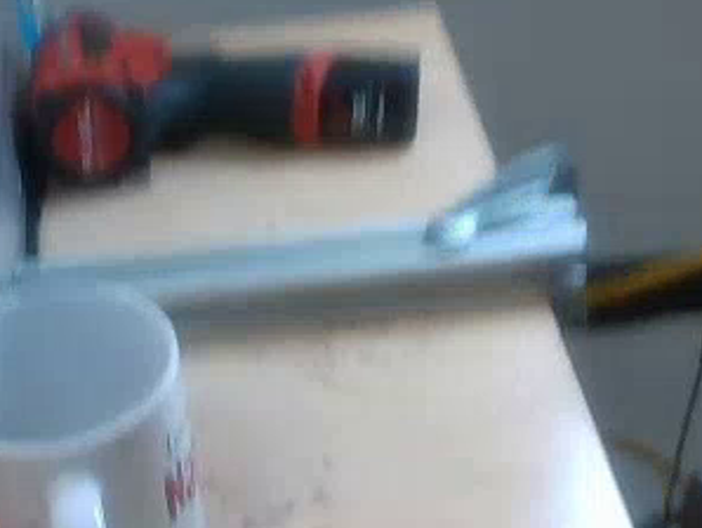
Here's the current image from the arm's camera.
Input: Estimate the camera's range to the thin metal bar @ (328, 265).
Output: 0.596 metres
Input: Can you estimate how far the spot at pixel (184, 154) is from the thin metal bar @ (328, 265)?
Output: 0.153 metres
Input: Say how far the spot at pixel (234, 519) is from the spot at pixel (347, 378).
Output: 0.085 metres
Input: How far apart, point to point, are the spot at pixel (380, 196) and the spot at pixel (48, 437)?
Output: 0.231 metres
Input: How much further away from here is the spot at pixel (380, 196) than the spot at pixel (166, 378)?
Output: 0.233 metres
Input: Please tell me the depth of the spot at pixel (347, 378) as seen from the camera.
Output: 0.580 metres
